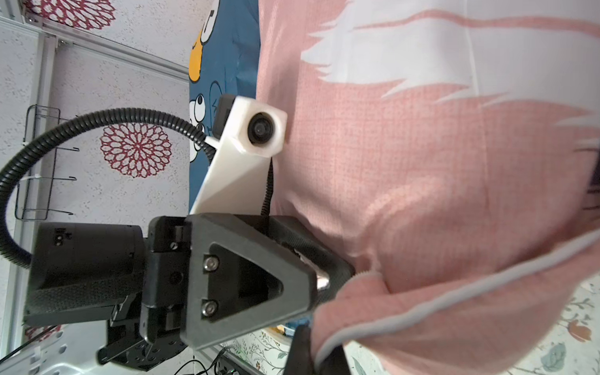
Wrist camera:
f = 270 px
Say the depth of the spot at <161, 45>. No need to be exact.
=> The depth is 79 centimetres.
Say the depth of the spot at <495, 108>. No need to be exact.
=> The depth is 8 centimetres.
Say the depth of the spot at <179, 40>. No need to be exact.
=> The depth is 77 centimetres.
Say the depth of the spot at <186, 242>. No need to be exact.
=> The depth is 16 centimetres.
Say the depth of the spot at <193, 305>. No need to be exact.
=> The depth is 15 centimetres.
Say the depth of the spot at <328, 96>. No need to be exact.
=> The depth is 14 centimetres.
